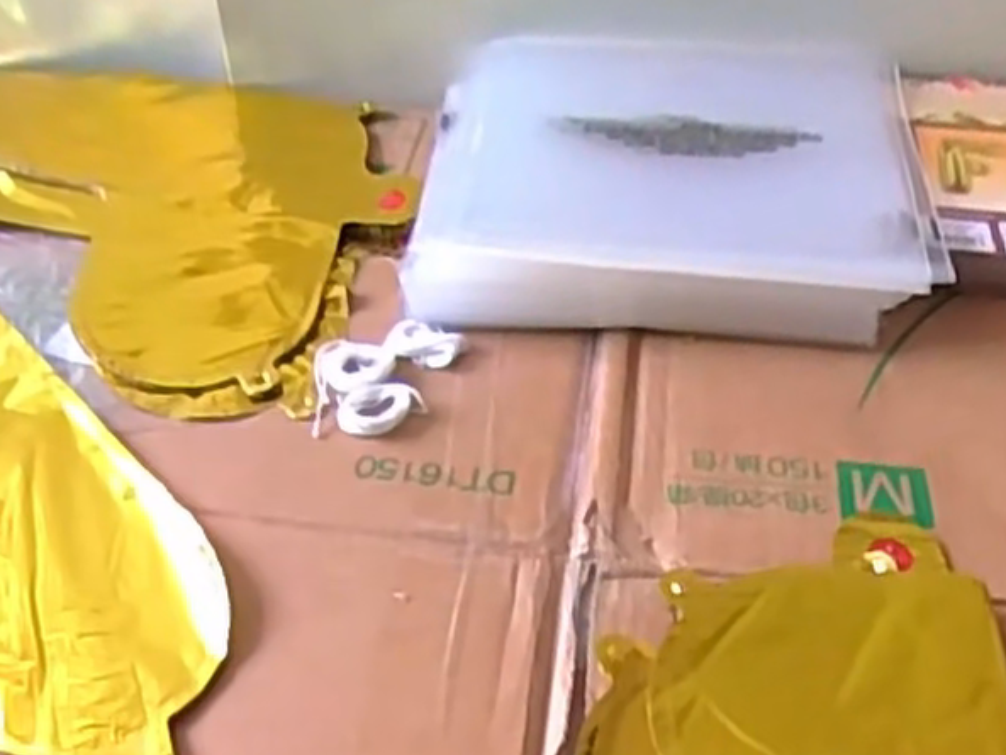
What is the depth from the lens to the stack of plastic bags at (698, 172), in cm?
59.4
